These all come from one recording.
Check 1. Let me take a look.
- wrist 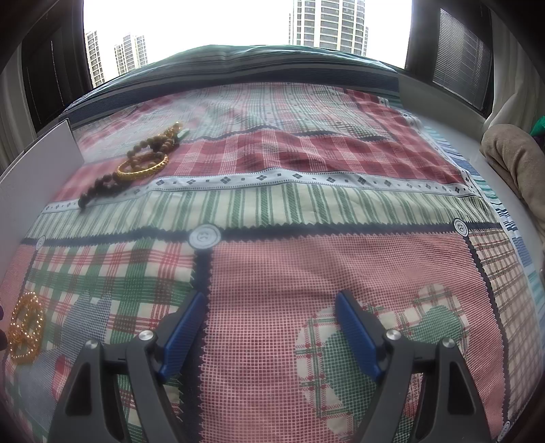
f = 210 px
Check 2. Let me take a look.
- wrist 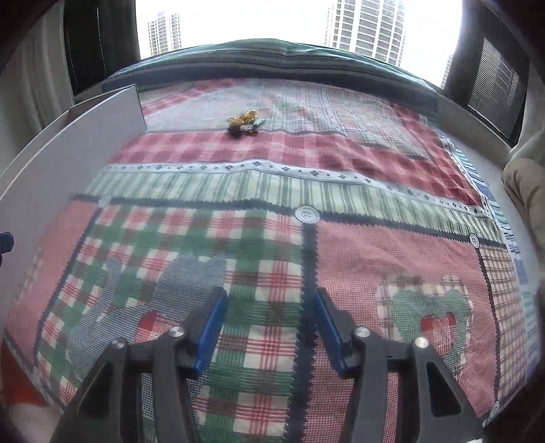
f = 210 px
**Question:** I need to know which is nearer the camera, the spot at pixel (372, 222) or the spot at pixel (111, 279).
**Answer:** the spot at pixel (111, 279)

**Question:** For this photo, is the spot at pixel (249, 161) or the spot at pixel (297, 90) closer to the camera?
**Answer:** the spot at pixel (249, 161)

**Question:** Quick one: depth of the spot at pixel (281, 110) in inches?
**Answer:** 14.2 inches

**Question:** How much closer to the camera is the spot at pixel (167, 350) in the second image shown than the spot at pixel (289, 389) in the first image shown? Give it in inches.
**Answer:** 0.8 inches

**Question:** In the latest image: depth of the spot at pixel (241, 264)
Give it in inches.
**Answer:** 6.9 inches

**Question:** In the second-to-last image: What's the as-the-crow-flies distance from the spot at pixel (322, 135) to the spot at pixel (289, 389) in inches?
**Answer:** 11.0 inches

